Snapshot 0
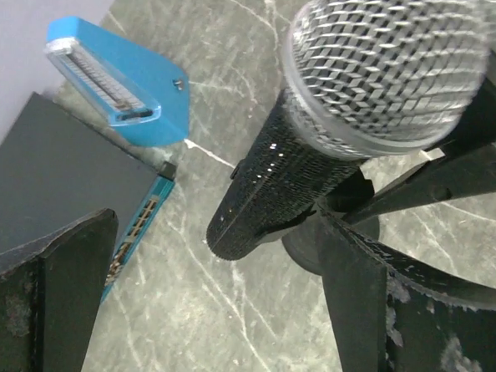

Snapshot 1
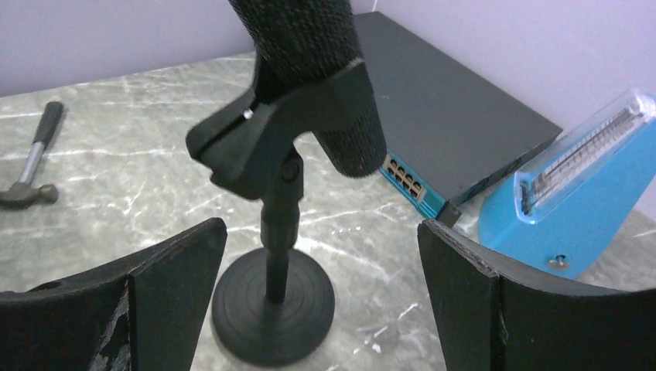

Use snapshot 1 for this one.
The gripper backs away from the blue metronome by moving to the left.
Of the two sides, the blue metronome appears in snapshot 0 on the left.
